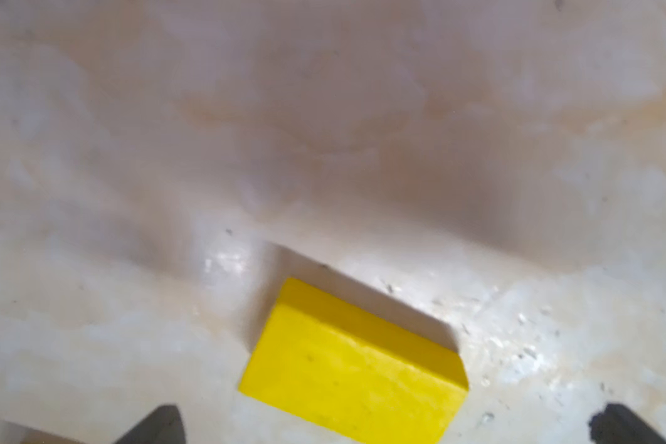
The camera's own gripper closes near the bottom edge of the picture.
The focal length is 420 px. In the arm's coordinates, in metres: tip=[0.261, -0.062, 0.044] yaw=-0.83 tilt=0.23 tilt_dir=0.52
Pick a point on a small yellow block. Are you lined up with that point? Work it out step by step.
Small yellow block: pixel (341, 369)
Where the gripper would land: (382, 364)
Gap right in the image ≈ -0.011 m
Gap up in the image ≈ -0.002 m
Image right, in the arm's axes = (cos(yaw), sin(yaw)) = (cos(-0.83), sin(-0.83)) = (0.675, -0.738)
Image up, in the arm's axes = (-sin(yaw), cos(yaw)) = (0.738, 0.675)
Move = gap right × image right + gap up × image up = -0.011 × (0.675, -0.738) + (-0.002) × (0.738, 0.675) = (-0.009, 0.007) m
New position = tip + move = (0.261, -0.062) + (-0.009, 0.007) = (0.252, -0.055) m
Distance to move = √((-0.009)² + 0.007²) = 0.011 m
Lined up (within 0.02 m)? 0.011 < 0.02, so yes
